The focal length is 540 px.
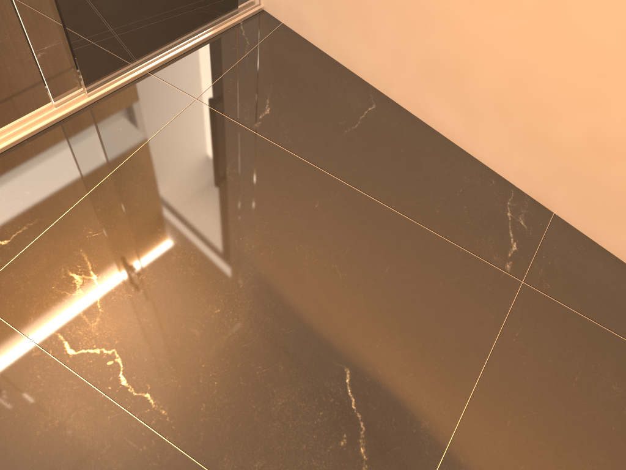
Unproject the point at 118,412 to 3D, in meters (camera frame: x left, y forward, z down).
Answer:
(0.51, 1.41, 0.46)

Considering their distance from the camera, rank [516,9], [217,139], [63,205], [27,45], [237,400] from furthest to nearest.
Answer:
[27,45]
[217,139]
[63,205]
[516,9]
[237,400]

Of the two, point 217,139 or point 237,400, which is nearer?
point 237,400

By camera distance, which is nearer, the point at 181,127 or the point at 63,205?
the point at 63,205

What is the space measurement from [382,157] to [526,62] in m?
0.57

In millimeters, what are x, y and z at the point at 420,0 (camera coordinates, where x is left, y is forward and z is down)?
(-357, 1791, -775)

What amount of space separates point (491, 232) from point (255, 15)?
136 centimetres

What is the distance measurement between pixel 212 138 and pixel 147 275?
0.58 metres

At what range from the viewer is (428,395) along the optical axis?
153 centimetres

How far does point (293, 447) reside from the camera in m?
1.41

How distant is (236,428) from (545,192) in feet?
4.28

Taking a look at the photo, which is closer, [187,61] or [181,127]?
[181,127]

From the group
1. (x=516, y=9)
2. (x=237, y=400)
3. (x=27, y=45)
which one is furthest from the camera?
(x=27, y=45)

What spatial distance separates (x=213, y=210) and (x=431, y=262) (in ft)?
2.40

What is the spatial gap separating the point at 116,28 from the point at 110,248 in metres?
0.77

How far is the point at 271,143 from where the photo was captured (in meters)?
1.96

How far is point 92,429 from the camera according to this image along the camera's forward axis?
1381 mm

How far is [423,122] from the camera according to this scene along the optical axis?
2.11 meters

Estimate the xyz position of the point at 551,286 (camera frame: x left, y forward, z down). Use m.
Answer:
(-0.78, 1.77, 0.17)

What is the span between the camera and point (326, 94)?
2.13 meters

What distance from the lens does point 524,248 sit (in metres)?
1.84

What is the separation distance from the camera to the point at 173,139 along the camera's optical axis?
1923 mm

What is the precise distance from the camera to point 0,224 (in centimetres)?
167
